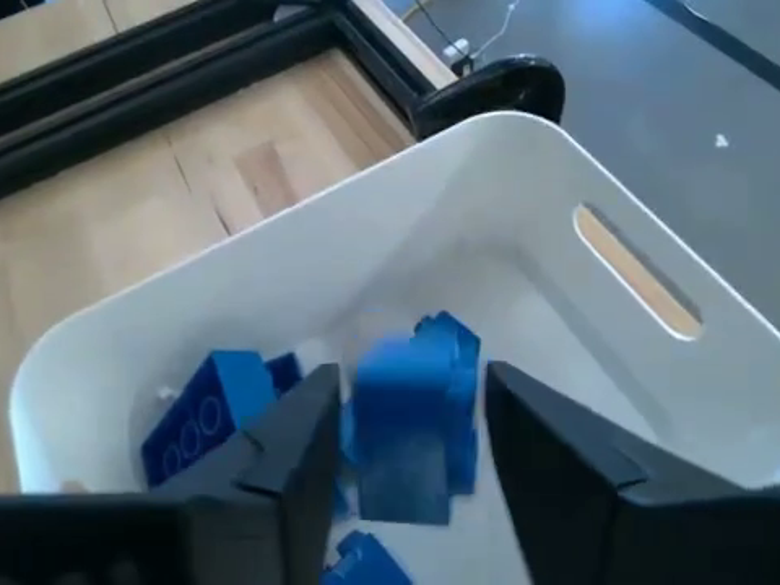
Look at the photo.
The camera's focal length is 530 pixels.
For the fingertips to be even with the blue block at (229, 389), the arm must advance 0.055 m.
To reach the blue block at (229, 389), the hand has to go left.
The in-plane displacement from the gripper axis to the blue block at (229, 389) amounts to 0.055 m left and 0.034 m down.
